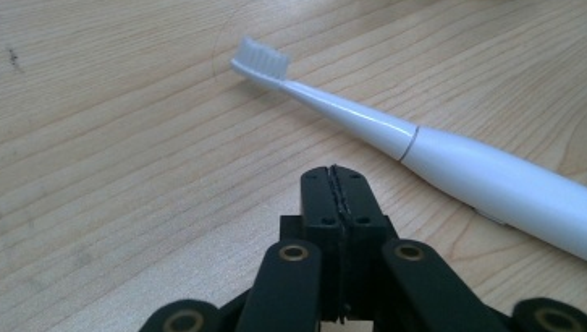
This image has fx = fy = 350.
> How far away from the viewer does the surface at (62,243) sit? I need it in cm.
12.2 cm
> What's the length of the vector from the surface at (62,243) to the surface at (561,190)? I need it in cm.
18.2 cm
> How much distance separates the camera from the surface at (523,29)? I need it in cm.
19.6 cm
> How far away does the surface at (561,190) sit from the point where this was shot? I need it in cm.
12.8 cm
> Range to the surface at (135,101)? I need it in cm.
15.2 cm
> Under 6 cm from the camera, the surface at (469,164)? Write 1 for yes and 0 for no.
0
